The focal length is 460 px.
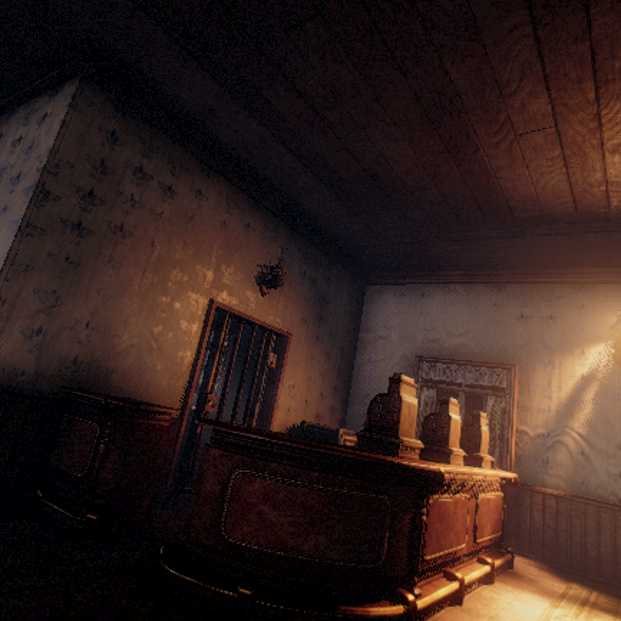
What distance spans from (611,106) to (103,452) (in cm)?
492

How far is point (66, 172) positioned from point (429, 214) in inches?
168

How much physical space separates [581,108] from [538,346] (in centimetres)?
403

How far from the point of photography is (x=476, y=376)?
720cm

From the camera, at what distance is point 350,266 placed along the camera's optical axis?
8.09 m

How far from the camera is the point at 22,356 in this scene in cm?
382

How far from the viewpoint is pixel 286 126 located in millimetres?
4661

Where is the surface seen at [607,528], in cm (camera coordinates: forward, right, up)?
(593, 360, -262)

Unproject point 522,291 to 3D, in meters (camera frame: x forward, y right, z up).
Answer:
(7.23, 3.31, 0.32)

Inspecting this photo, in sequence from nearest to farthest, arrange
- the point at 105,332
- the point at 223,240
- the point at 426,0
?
the point at 426,0
the point at 105,332
the point at 223,240

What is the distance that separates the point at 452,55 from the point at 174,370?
13.4 ft

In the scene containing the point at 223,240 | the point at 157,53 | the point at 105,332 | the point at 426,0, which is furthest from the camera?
the point at 223,240

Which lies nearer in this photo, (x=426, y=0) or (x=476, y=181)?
(x=426, y=0)

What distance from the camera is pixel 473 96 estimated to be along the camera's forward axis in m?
3.78

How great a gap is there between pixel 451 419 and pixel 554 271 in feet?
12.4

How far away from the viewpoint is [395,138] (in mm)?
4529

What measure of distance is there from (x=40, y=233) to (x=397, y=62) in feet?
10.9

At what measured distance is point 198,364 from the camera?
533 centimetres

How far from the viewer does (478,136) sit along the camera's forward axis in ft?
14.0

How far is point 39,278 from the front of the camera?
389cm

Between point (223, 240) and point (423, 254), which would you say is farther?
point (423, 254)

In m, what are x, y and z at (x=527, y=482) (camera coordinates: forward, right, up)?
(6.54, 2.94, -2.30)

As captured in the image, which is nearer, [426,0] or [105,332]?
[426,0]
